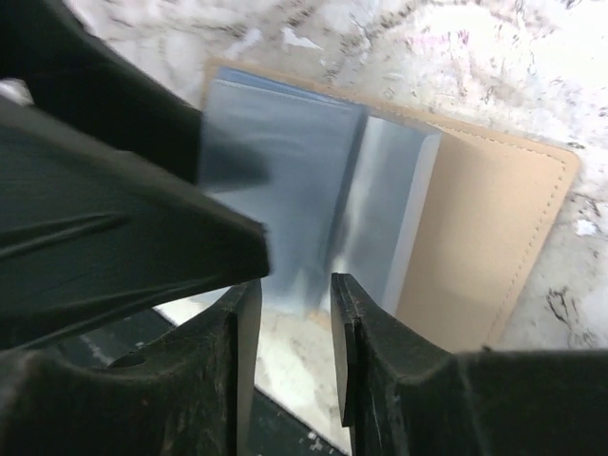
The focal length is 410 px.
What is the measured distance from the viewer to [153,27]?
0.210m

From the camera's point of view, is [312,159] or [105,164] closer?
[105,164]

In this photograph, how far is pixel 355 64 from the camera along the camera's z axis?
0.527 ft

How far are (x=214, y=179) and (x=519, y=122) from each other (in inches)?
4.34

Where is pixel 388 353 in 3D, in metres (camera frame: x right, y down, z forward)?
(0.015, 0.023, 0.075)

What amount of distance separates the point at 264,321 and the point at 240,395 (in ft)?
0.326

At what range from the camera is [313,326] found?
20.0cm

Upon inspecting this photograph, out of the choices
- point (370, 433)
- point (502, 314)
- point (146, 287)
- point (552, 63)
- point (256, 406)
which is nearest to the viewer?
point (370, 433)

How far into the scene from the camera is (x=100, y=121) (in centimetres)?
14.5

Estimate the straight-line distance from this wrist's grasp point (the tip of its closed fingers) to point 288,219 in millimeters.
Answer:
32

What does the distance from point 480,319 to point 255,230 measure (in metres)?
0.103

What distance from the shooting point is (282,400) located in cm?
22.2

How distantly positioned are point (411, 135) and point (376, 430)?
101mm

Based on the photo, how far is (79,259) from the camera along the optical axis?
9.3 centimetres

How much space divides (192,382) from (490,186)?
0.118m

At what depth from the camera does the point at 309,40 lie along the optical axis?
0.169m

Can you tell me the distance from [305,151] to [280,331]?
97 mm

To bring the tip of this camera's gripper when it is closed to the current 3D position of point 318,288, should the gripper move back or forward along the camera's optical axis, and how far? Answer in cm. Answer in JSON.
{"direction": "forward", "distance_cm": 3.1}

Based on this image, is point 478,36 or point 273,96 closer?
point 478,36

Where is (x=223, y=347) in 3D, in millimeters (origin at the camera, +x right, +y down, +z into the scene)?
(-19, 28, 96)

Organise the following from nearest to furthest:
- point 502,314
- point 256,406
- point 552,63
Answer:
1. point 552,63
2. point 502,314
3. point 256,406

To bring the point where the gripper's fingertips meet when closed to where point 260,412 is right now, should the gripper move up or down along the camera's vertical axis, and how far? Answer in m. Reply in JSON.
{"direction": "down", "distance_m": 0.086}

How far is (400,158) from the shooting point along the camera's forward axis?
14.6cm

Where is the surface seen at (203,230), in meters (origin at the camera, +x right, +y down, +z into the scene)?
(-0.023, 0.001, 0.096)

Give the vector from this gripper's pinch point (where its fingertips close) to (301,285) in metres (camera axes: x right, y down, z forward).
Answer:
(0.002, 0.006, 0.030)

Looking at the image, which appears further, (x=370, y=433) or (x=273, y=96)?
(x=273, y=96)

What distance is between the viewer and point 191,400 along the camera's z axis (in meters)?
0.071
